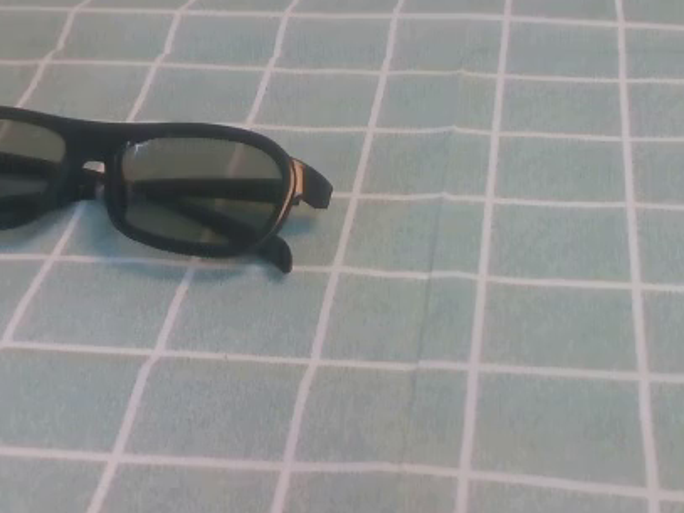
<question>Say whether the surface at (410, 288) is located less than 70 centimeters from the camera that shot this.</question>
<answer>yes</answer>
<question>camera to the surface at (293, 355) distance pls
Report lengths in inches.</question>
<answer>about 12.5 inches</answer>
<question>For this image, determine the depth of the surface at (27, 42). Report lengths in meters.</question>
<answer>about 0.481 meters</answer>
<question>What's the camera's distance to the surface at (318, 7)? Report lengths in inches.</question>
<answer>about 19.1 inches</answer>
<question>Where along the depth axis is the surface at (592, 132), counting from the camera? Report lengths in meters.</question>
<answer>about 0.393 meters</answer>
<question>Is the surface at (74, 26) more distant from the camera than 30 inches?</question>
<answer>no</answer>
